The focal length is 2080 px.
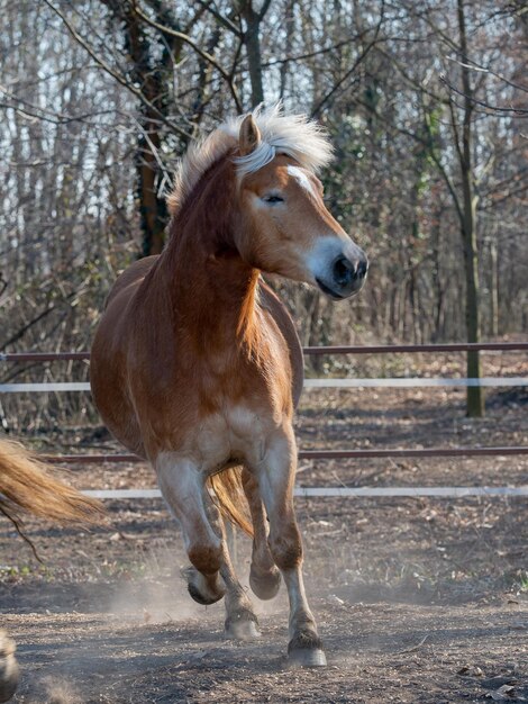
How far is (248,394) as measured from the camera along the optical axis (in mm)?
9121

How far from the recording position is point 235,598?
1064cm

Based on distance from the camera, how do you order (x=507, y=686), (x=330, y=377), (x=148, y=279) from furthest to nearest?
1. (x=330, y=377)
2. (x=148, y=279)
3. (x=507, y=686)

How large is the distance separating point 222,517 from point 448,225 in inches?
1333

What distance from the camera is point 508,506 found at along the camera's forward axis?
16886mm

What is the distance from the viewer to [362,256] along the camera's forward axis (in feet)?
26.3

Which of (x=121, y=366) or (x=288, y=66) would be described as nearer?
(x=121, y=366)

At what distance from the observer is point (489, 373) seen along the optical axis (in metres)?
36.0

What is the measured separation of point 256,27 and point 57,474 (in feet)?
28.5

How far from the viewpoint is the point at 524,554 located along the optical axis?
46.6 feet

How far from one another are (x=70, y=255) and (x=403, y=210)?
13.0 metres

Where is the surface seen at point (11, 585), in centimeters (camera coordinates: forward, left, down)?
(1453, 176, 163)

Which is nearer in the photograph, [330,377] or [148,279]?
[148,279]

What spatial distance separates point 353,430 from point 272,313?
14361 millimetres

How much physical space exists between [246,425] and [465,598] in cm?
390

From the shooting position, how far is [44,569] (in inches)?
595

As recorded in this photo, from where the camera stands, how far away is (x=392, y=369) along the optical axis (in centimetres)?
3534

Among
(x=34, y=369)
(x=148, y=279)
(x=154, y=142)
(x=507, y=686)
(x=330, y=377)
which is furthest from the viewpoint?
(x=330, y=377)

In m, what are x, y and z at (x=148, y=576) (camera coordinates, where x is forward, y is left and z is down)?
(14.61, 0.81, 1.57)

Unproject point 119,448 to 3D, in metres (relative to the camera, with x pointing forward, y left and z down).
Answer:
(22.46, 1.56, 1.04)

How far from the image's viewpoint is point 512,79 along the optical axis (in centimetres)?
2215

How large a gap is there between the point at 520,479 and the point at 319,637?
10.0 metres
